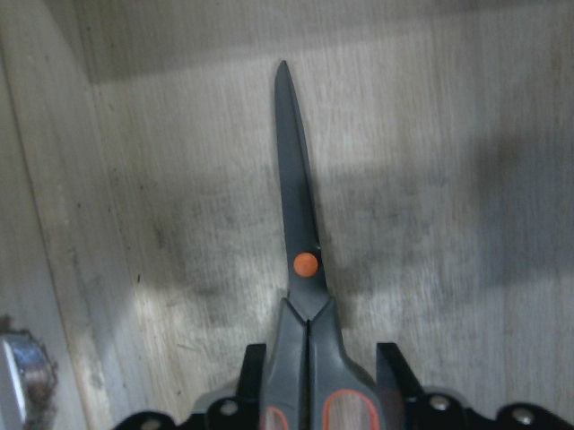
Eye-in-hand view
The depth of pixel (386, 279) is 17.8 cm.
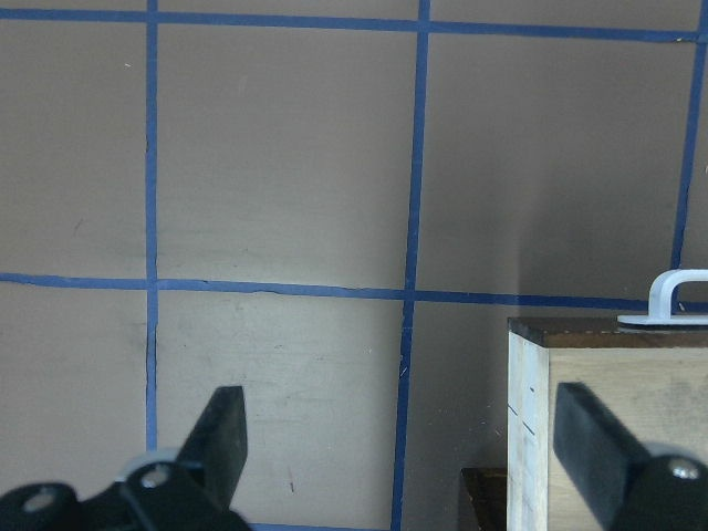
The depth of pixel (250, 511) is 49.8 cm.
